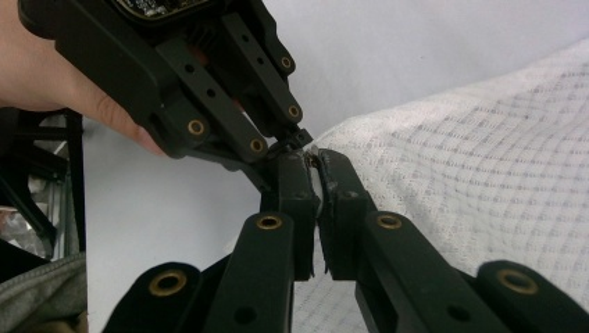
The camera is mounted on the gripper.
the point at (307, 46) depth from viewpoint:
8.6 inches
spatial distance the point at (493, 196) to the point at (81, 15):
6.8 inches
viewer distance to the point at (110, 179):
8.7 inches
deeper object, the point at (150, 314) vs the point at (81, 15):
The point at (81, 15)
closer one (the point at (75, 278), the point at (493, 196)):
The point at (493, 196)
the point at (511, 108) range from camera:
6.0 inches
